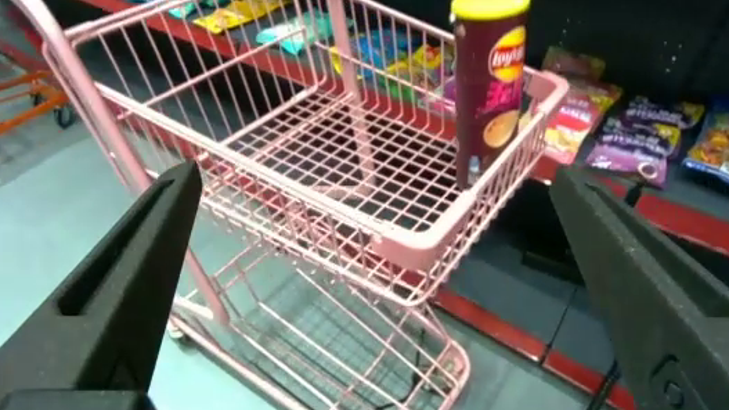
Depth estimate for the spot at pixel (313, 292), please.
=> 1124 mm
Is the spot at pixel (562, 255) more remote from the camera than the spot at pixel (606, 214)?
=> yes
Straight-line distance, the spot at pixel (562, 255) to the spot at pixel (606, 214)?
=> 1036 mm
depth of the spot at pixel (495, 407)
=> 964 mm
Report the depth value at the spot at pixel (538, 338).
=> 963 mm
